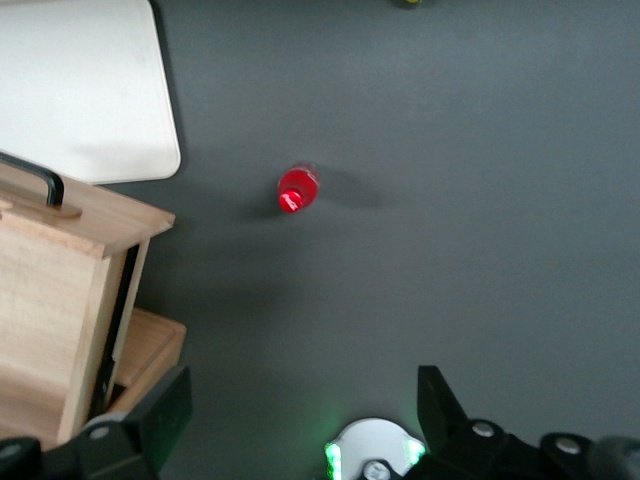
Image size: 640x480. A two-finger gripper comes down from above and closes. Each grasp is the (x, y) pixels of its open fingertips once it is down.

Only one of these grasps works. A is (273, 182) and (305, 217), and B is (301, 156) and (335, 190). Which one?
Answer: A

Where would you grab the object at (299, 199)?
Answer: [[281, 174], [313, 210]]

